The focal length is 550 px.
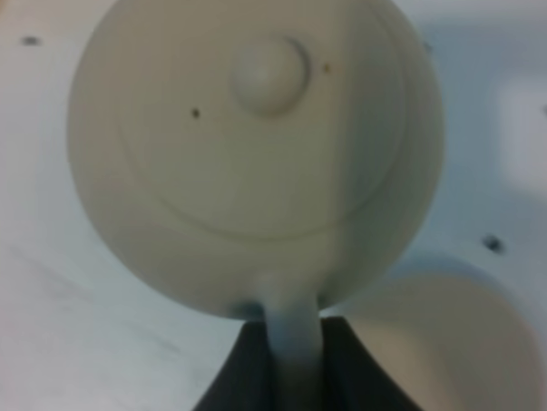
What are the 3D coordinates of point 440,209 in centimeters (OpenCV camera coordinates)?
(8.4, 0.2, 27.9)

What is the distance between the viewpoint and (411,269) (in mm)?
273

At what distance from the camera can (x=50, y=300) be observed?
257 millimetres

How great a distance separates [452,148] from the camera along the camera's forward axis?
11.15 inches

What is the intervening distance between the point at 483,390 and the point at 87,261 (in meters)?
0.197

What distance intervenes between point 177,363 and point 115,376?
28 millimetres

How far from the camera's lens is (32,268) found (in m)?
0.258

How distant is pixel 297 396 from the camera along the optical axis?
10.3cm

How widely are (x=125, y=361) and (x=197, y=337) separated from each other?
0.034m

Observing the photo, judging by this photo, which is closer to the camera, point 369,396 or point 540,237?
point 369,396

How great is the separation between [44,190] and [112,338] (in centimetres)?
7.7

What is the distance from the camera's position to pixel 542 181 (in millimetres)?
286

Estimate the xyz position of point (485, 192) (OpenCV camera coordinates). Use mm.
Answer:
(107, -6, 282)

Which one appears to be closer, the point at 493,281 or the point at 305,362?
the point at 305,362

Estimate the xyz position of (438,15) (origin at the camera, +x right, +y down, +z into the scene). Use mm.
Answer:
(85, -98, 289)

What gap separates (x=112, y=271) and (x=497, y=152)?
20.0 centimetres

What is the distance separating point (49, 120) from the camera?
266mm

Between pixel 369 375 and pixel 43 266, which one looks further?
pixel 43 266

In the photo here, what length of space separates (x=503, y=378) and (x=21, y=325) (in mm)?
228

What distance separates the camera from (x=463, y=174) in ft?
0.926

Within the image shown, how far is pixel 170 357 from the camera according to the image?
0.258 metres
